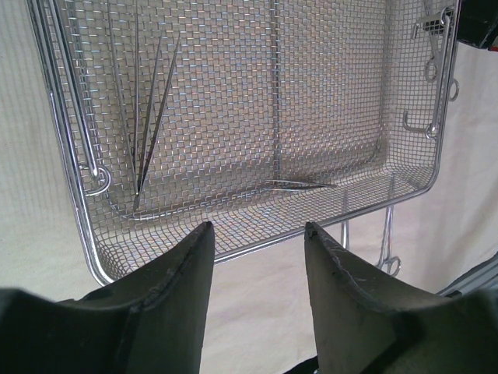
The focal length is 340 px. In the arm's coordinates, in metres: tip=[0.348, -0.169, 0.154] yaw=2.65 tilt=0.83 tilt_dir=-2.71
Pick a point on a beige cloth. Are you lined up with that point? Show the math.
Beige cloth: pixel (5, 243)
Where the gripper would land if it went straight down: (161, 174)
Error right in the image ≈ -0.106 m
Error up in the image ≈ -0.033 m
Image right, in the arm's axes = (cos(yaw), sin(yaw)) = (cos(2.65), sin(2.65)) = (-0.882, 0.472)
Image up, in the arm's axes = (-sin(yaw), cos(yaw)) = (-0.472, -0.882)
Move = error right · image right + error up · image up = -0.106 · (-0.882, 0.472) + (-0.033) · (-0.472, -0.882) = (0.109, -0.021) m
Goal = tip + move = (0.348, -0.169) + (0.109, -0.021) = (0.457, -0.190) m
Distance to move = √(0.109² + (-0.021)²) = 0.111 m
Lined up (within 0.02 m)? 0.111 ≥ 0.02, so no
